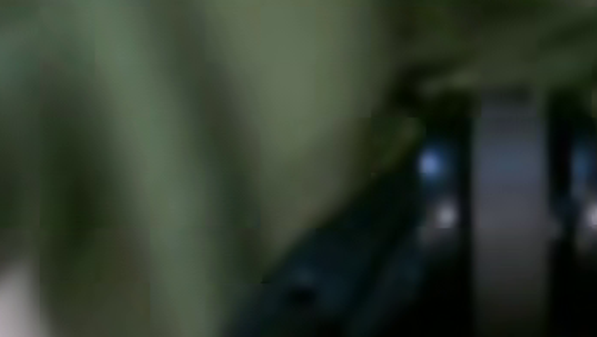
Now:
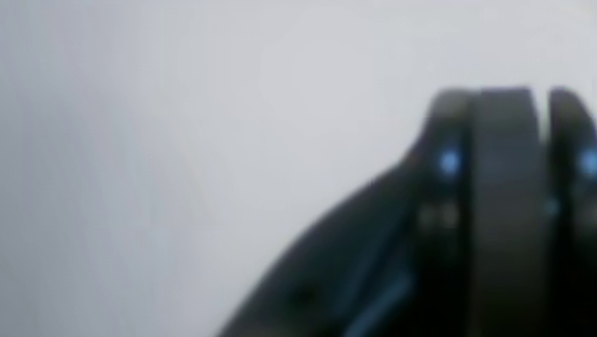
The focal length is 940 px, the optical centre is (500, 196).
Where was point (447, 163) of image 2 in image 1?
on the gripper
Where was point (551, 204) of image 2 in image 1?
on the gripper
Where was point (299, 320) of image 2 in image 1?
on the gripper
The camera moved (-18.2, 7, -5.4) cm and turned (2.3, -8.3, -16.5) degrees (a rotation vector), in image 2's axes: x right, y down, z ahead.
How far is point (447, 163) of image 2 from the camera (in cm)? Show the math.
Same point in image 1: it moves with the camera, so can't triangulate
Depth by eye ≈ 10.3 cm
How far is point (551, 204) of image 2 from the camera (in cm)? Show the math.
Same point in image 1: it moves with the camera, so can't triangulate
Depth by eye ≈ 9.9 cm
